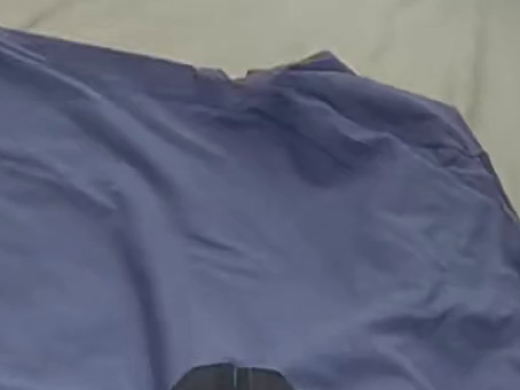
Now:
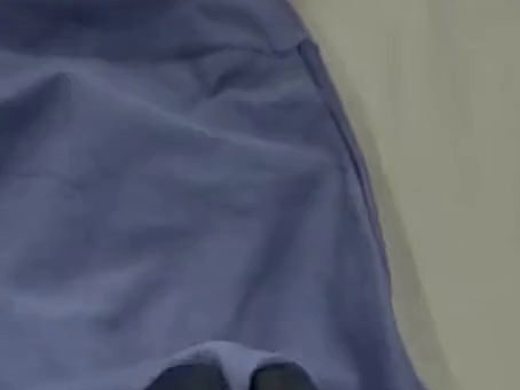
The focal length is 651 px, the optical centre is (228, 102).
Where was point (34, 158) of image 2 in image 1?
[374, 171]
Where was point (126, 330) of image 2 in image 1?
[429, 239]
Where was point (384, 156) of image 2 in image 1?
[514, 213]
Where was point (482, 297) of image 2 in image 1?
out of view
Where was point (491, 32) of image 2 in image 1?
out of view
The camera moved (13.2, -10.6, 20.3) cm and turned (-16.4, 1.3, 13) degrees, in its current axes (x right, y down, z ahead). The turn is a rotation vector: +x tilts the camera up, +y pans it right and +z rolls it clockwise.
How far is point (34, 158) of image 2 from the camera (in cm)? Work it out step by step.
In image 1: (374, 171)
Lens distortion: too large to triangulate
Estimated depth ≈ 18.5 cm
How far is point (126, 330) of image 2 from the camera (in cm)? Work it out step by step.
In image 1: (429, 239)
Lens distortion: too large to triangulate
Estimated depth ≈ 15.2 cm
